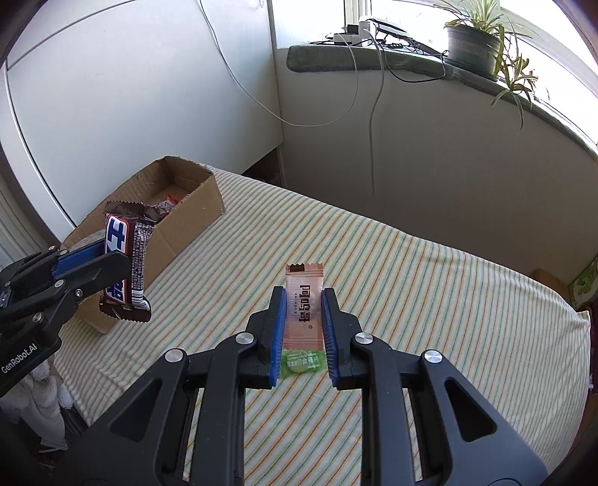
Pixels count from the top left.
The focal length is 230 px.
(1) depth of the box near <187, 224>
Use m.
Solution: 0.262 metres
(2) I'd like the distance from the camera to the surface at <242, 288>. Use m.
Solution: 0.235 metres
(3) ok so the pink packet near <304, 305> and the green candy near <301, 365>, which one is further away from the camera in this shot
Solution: The green candy
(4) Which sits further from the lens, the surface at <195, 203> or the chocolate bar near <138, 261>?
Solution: The surface at <195, 203>
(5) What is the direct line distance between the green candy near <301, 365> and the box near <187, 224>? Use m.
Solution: 0.207 metres
